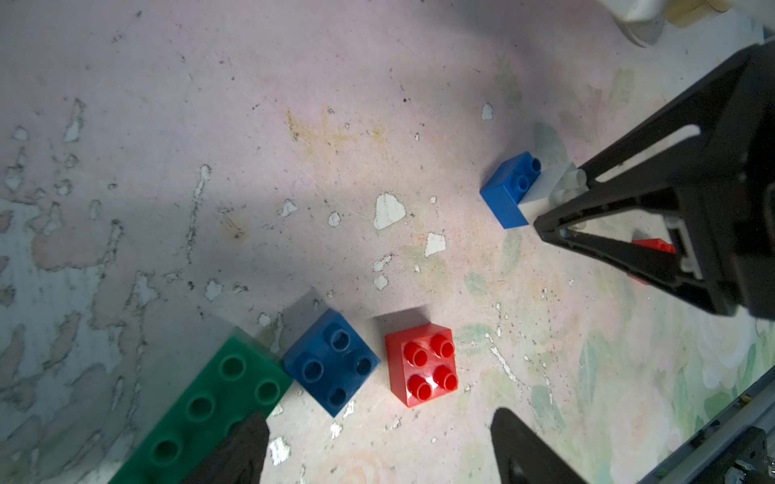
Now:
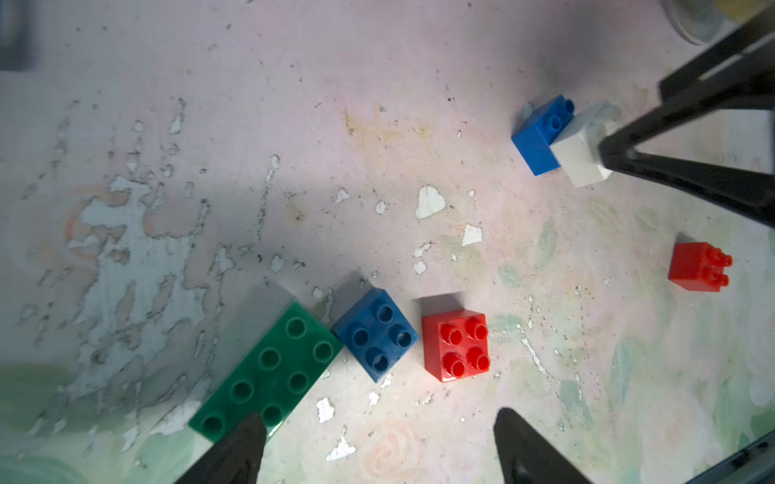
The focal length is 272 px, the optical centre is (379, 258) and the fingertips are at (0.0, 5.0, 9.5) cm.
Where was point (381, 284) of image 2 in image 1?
[338, 304]
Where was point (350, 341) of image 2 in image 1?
[300, 375]
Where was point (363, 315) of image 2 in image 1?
[314, 344]
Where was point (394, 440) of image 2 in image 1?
[361, 473]
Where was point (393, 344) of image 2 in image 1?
[350, 373]
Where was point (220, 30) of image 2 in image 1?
[128, 19]
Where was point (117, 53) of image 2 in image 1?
out of view
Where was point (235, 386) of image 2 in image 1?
[157, 447]
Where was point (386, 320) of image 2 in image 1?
[341, 347]
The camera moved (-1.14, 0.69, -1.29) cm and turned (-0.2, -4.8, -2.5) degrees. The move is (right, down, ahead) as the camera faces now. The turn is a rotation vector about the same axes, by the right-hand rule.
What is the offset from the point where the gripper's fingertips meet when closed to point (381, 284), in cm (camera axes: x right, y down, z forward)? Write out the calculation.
Match in image 1: (338, 304)
Lens distortion: small
With the camera's turn undone = (338, 304) rotated by (0.2, 4.8, 2.5) degrees = (359, 301)
Disparity in x = 359 - 381 = -22 px
Pixels from centre = 359 - 379 = -20 px
Depth = (focal length × move right - pixels from centre × move ahead) / disparity = (272 × (-1.14) - (-20) × (-1.29)) / (-22) = (-310.08 - 25.8) / (-22) = -335.88 / (-22) = 15.3 cm
Right of the camera = (x - centre x) × depth / focal length = (381 - 379) × 15.3 / 272 = 0.1 cm
Down from the camera = (y - centre y) × depth / focal length = (284 - 258) × 15.3 / 272 = 1.5 cm
From the fingertips = (right, down, depth) - fingertips = (0.1, 1.5, 15.3) - (0.0, 5.0, 9.5) = (0.1, -3.5, 5.8) cm
Between the fingers? no
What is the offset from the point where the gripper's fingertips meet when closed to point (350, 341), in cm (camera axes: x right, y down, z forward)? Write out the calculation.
Match in image 1: (300, 375)
Lens distortion: small
With the camera's turn undone = (300, 375) rotated by (0.2, 4.8, 2.5) degrees = (319, 368)
Disparity in x = 319 - 350 = -31 px
Pixels from centre = 319 - 379 = -60 px
Depth = (focal length × move right - pixels from centre × move ahead) / disparity = (272 × (-1.14) - (-60) × (-1.29)) / (-31) = (-310.08 - 77.4) / (-31) = -387.48 / (-31) = 12.5 cm
Right of the camera ≈ -1.3 cm
Down from the camera ≈ 3.6 cm
From the fingertips = (right, down, depth) - fingertips = (-1.3, 3.6, 12.5) - (0.0, 5.0, 9.5) = (-1.3, -1.4, 3.0) cm
Between the fingers? no
